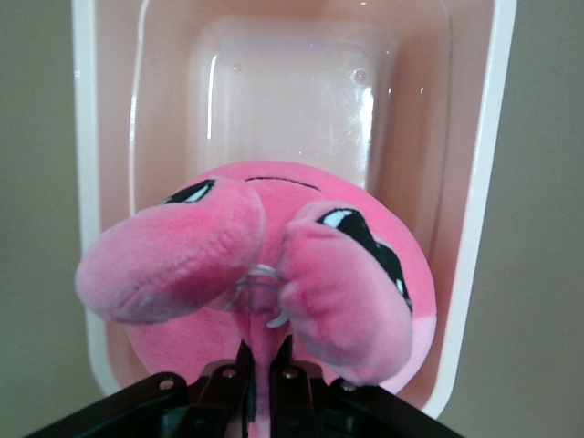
- What's the distance to the toy at pixel (265,274) from the camera position?
- approximately 5.0 inches
- So how far away from us is pixel (8,249) in this picture?
- approximately 14.3 inches
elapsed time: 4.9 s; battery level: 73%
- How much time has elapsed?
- The elapsed time is 4.9 s.
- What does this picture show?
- A black gripper holds a pink plush toy over a pale pink plastic bin.
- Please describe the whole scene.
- A black gripper at the bottom of the view is pinching part of a pink plush toy with black eyes and a thin curved line for a mouth. The toy is over a pale pink plastic bin with rounded corners, which has nothing else visible in it. The area around the bin is plain grey-green.
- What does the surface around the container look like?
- It is a plain, smooth-looking grey-green surface.
